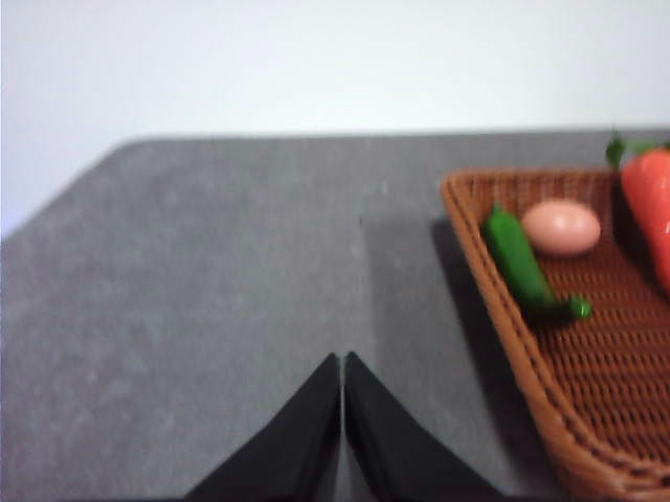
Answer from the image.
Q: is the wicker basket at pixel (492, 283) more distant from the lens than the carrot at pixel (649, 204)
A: no
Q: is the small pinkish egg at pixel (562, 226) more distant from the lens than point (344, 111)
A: no
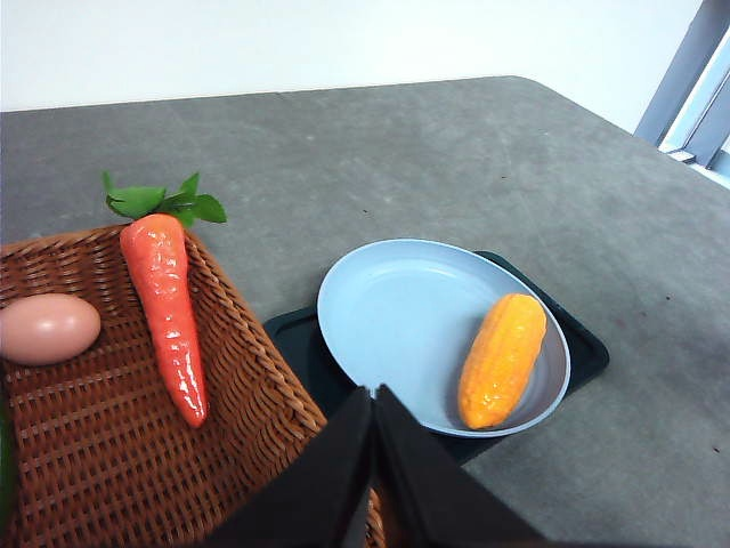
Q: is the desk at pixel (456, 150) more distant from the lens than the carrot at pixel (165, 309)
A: yes
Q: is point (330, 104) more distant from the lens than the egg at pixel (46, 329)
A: yes
